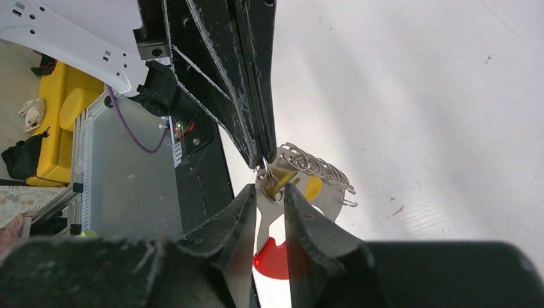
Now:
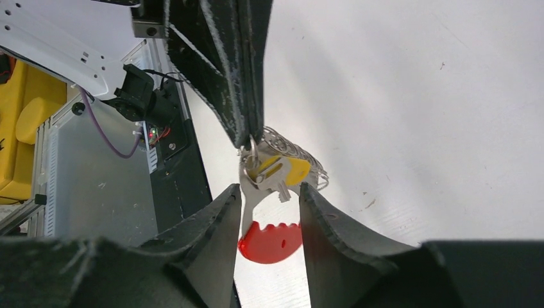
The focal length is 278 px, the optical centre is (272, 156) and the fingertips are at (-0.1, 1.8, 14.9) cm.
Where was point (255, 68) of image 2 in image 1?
[262, 90]
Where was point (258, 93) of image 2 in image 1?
[267, 114]
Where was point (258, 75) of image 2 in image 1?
[266, 96]
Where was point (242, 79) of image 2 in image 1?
[249, 104]
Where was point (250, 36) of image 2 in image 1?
[254, 58]
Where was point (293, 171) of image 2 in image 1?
[311, 183]
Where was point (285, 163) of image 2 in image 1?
[303, 177]
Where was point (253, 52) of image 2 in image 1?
[258, 74]
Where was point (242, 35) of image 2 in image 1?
[245, 58]
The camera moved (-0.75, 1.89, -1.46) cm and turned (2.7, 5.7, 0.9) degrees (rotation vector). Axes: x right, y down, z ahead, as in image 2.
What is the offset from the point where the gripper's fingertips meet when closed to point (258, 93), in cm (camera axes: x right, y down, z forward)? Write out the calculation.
In image 1: (267, 114)
Lens distortion: small
Without the rotation = (267, 114) rotated by (-2.7, -5.7, -0.9) degrees = (239, 127)
Disparity in y = 127 - 93 = 34 px
Pixels from centre = 127 - 156 = -29 px
Depth = (focal length * move down - pixels from centre * move ahead) / disparity = (278 * 1.89 - (-29) * (-1.46)) / 34 = (525.42 - 42.34) / 34 = 483.08 / 34 = 14.2 cm
Right of the camera = (x - centre x) * depth / focal length = (258 - 272) * 14.2 / 278 = -0.7 cm
Down from the camera = (y - centre y) * depth / focal length = (93 - 156) * 14.2 / 278 = -3.2 cm
Offset = (right, down, depth) - fingertips = (-0.7, -3.2, 14.2) - (-0.1, 1.8, 14.9) = (-0.6, -5.0, -0.7) cm
Is that point where the fingertips would close? no
